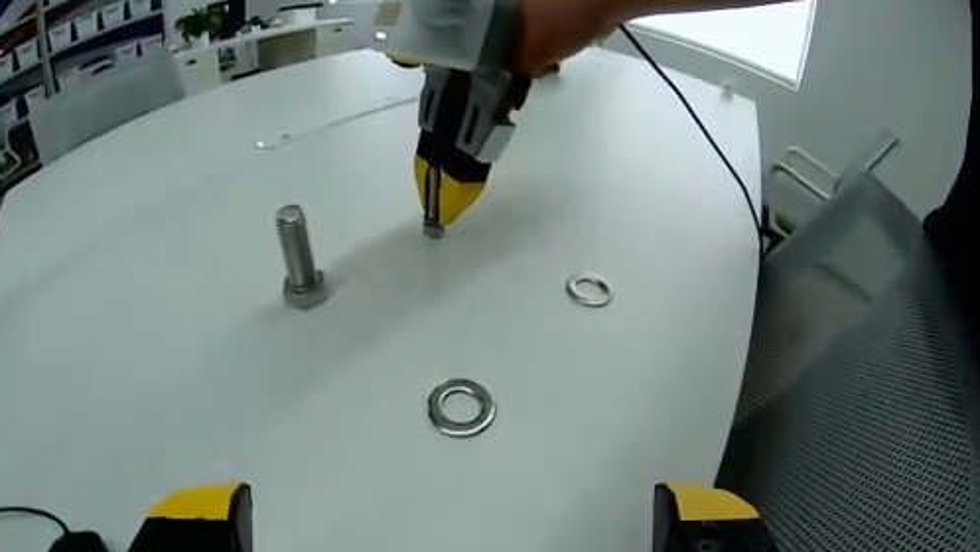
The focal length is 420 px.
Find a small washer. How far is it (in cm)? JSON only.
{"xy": [460, 387], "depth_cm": 23.1}
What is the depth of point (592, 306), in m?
0.287
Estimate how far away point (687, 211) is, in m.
0.415
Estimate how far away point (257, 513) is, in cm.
17.0
